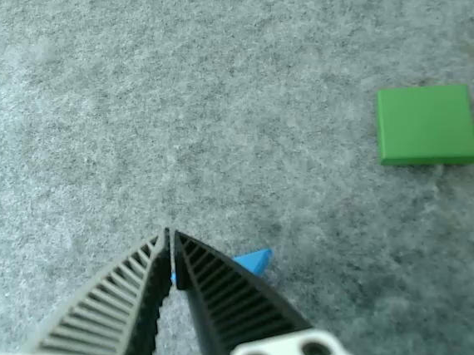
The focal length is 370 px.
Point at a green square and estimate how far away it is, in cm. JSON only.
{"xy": [424, 134], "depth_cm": 15.8}
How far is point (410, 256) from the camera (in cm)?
15.4
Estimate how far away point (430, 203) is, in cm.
15.8
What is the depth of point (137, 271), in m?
0.105
